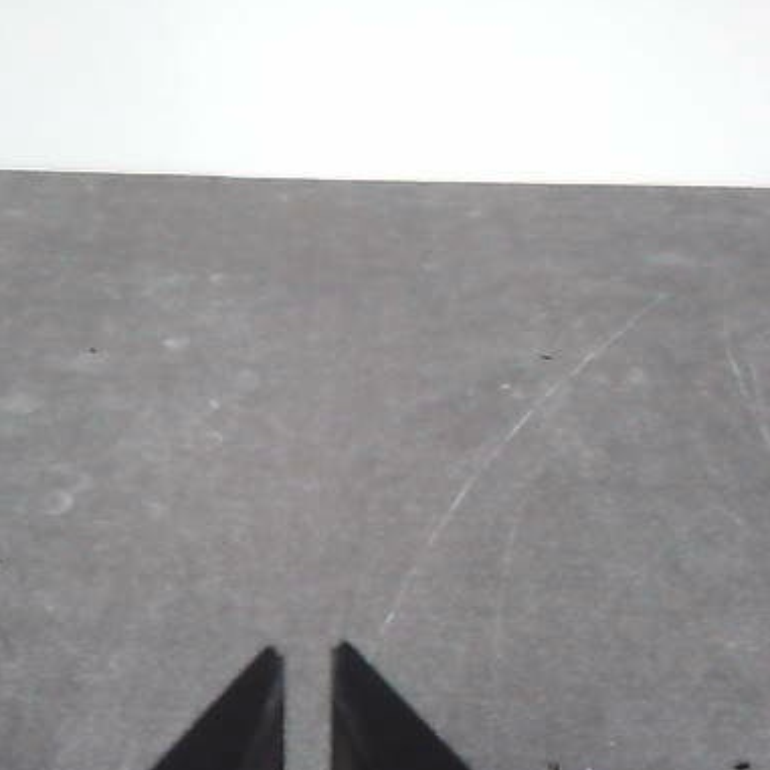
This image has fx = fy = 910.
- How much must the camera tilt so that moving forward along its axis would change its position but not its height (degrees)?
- 29 deg
